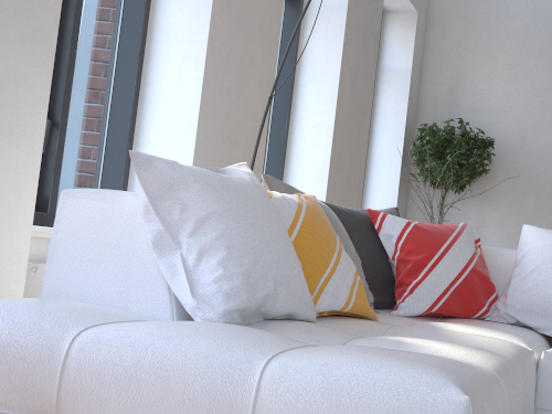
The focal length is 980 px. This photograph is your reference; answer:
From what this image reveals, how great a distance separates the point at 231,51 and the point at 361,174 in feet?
9.59

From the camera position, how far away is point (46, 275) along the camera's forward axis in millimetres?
2602

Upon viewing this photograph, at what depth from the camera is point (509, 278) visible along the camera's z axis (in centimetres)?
388

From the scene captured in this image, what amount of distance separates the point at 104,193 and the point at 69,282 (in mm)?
247

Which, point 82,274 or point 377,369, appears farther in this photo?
point 82,274

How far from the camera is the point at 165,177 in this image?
245cm

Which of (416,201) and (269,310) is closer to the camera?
(269,310)

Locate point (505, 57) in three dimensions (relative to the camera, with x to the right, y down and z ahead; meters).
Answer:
(2.22, -1.45, 9.39)

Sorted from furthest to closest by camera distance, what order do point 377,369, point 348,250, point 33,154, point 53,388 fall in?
point 33,154
point 348,250
point 53,388
point 377,369

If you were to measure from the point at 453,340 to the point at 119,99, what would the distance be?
276 centimetres

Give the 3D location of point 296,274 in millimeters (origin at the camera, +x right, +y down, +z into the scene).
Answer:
(55, 179, 2612)

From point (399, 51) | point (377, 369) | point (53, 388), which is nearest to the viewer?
point (377, 369)

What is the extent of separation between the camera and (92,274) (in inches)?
100

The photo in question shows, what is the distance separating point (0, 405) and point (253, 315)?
0.72m

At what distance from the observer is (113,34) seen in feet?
16.2

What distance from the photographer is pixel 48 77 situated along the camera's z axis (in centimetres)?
361

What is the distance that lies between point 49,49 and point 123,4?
146 cm

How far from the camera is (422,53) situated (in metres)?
9.62

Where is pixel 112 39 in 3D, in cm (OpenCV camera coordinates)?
(-82, -84, 492)

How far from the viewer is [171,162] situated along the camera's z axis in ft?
8.15

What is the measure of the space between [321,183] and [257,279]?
182 inches

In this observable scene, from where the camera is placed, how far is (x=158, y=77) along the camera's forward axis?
4.95 meters

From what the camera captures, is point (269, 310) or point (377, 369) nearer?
point (377, 369)
